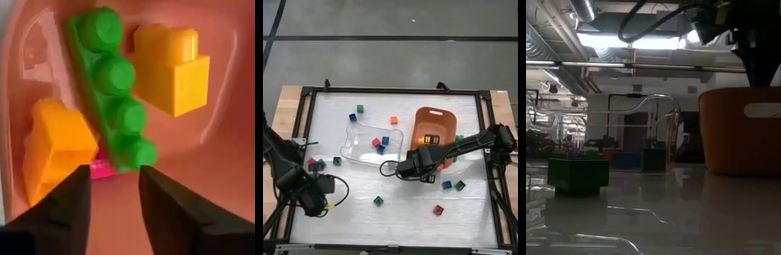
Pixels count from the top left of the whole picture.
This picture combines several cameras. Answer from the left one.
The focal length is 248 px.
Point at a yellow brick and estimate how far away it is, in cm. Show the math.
Pixel: (171, 69)
Edge pixels: (165, 112), (171, 28)
Apparent size = sqrt((171 - 165)**2 + (112 - 28)**2) = 84 px
Physical size ~ 5.9 cm
Distance from the camera = focal length * physical size / apparent size = 248 * 5.9 / 84 = 17.4 cm
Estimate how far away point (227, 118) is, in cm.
29.3
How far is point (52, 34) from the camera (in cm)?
17.8
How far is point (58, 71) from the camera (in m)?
0.193
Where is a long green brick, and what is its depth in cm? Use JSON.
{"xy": [112, 87], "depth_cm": 16.9}
